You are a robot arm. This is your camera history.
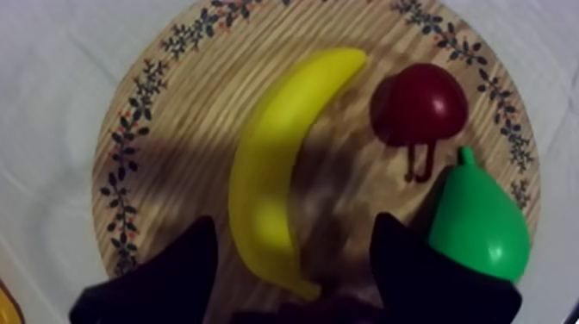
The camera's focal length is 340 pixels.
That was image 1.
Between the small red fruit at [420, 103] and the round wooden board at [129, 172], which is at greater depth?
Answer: The round wooden board.
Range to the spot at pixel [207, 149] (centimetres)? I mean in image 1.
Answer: About 21.0 cm.
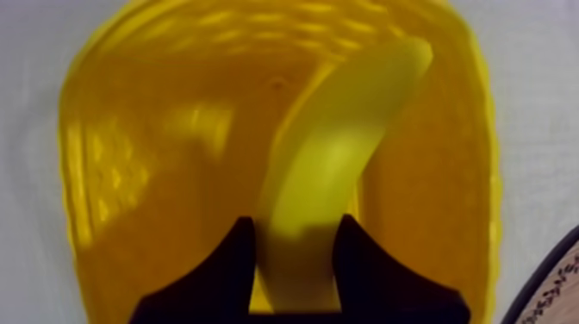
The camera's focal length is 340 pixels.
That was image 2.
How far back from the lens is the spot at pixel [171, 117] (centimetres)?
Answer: About 22.6 cm.
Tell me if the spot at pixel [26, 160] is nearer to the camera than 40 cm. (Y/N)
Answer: Y.
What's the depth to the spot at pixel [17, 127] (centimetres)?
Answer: About 24.5 cm.
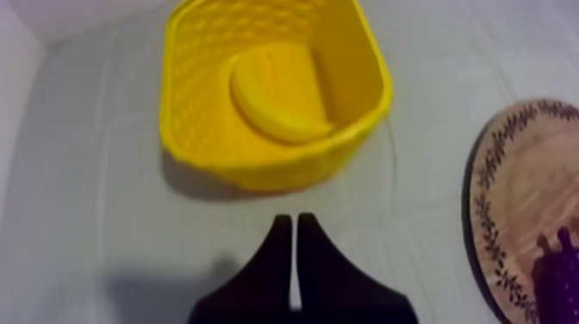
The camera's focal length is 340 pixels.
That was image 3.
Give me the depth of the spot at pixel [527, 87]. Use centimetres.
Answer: About 37.8 cm.
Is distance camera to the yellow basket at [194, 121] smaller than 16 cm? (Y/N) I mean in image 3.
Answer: N.
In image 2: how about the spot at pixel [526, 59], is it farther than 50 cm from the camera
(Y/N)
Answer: N.
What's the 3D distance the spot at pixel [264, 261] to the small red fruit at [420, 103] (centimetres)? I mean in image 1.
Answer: About 12.9 cm.
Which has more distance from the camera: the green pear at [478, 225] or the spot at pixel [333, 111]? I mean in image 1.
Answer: The spot at pixel [333, 111].
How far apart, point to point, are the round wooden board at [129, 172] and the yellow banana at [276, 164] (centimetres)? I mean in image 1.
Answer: About 10.1 cm.
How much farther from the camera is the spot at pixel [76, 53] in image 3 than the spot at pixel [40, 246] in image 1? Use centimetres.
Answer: 29.0 cm.
